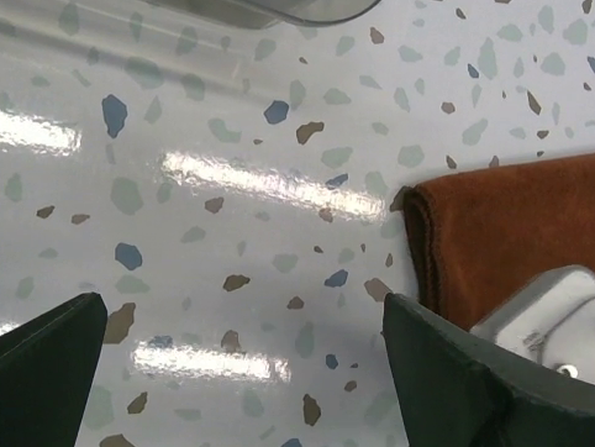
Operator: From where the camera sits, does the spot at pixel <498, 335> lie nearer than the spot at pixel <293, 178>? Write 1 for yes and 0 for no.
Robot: 1
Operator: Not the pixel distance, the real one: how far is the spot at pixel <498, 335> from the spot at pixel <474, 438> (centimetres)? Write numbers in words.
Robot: seven centimetres
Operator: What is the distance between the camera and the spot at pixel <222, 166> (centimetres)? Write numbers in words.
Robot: twenty-six centimetres
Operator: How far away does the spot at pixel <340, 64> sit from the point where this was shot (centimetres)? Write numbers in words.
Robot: twenty-nine centimetres
